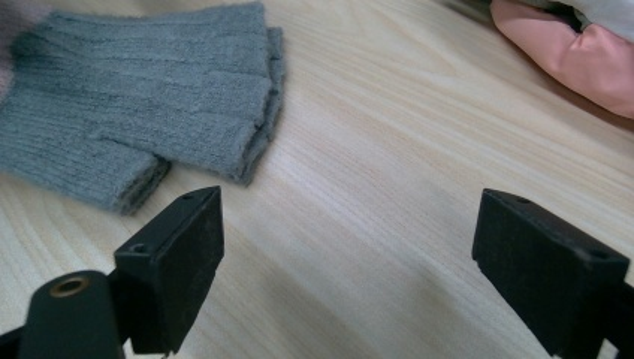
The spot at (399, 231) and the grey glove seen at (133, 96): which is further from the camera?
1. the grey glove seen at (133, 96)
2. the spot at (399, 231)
1
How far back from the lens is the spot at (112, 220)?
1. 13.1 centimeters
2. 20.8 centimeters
1
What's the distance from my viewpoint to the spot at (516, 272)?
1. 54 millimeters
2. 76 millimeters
2
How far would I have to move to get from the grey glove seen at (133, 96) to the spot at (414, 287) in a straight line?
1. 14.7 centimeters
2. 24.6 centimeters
1
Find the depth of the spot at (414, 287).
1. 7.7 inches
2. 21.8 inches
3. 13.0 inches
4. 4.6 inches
4
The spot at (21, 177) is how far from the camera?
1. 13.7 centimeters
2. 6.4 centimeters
1
